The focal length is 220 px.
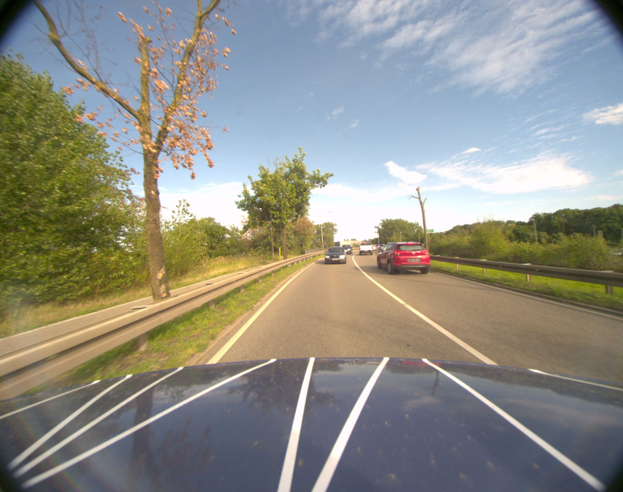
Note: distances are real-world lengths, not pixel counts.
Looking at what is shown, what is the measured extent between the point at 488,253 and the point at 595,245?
18.2ft

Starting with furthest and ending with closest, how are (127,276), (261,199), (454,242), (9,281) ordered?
1. (454,242)
2. (261,199)
3. (127,276)
4. (9,281)

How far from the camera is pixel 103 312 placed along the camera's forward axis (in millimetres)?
6281

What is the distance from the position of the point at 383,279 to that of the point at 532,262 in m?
7.84

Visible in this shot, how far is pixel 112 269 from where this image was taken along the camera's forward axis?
7.95m

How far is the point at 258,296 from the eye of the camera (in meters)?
6.99

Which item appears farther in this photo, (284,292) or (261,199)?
(261,199)

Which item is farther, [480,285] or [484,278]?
[484,278]

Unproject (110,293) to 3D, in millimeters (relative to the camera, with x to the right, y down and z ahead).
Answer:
(-8023, 1810, 8696)

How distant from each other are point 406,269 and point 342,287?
3251 millimetres

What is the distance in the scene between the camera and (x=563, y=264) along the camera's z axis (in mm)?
9483

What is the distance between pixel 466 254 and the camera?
15869 mm

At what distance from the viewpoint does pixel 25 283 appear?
5.63 metres

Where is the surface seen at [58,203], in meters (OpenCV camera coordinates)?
(-6.35, -1.12, 5.46)

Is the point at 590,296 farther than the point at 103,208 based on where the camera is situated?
No

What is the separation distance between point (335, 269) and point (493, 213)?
1062cm

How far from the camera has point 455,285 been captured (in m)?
8.60

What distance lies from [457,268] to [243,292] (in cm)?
1051

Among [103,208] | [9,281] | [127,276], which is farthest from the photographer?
[127,276]

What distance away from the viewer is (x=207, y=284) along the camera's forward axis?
10849 millimetres

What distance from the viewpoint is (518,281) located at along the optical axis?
25.6 feet

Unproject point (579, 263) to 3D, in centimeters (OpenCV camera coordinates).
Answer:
(1103, 60, 905)

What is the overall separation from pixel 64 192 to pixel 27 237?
1735 millimetres
